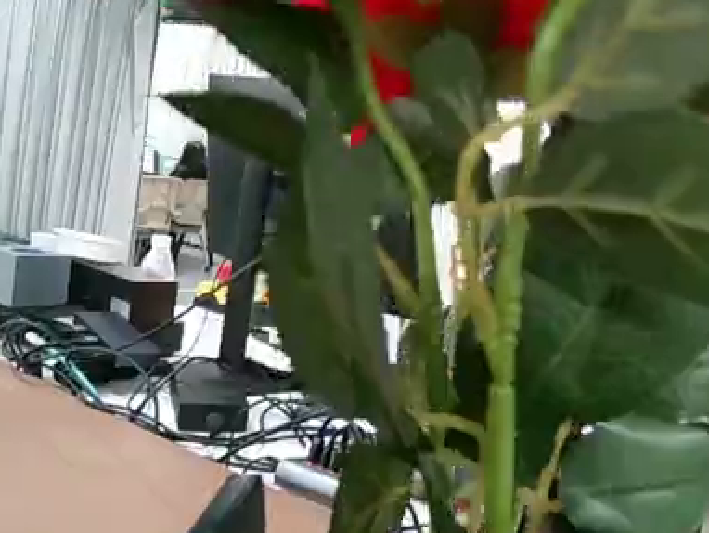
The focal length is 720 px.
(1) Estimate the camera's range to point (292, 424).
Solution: 37.3 in
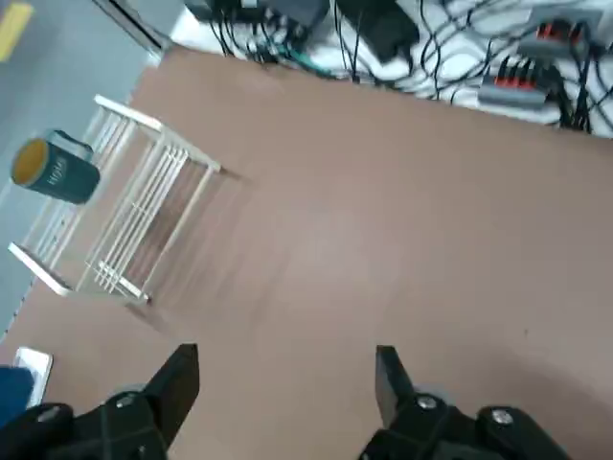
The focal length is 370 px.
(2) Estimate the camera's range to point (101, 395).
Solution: 28.1 in
